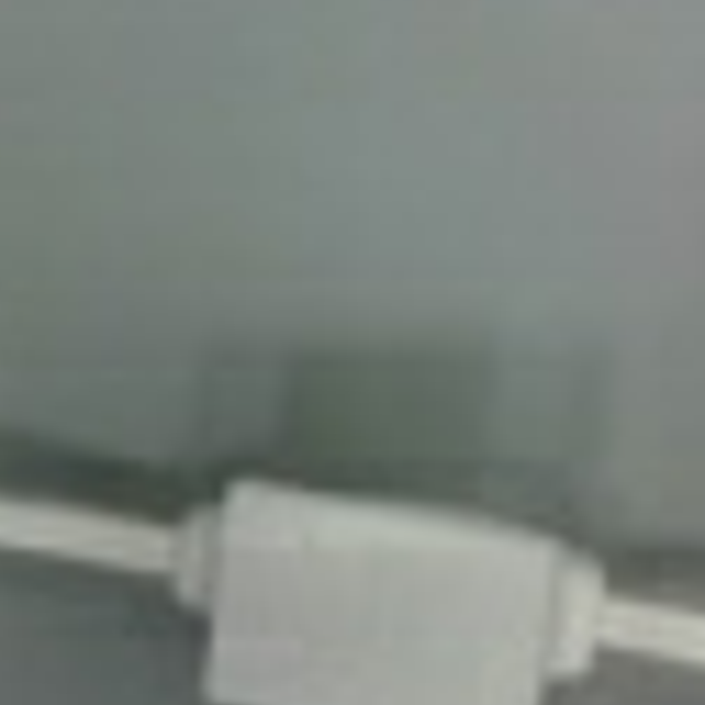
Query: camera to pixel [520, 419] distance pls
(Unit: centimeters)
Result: About 23.8 cm.
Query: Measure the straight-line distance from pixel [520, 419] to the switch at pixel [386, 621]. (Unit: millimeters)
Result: About 38 mm.
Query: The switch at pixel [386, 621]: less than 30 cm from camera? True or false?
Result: True.
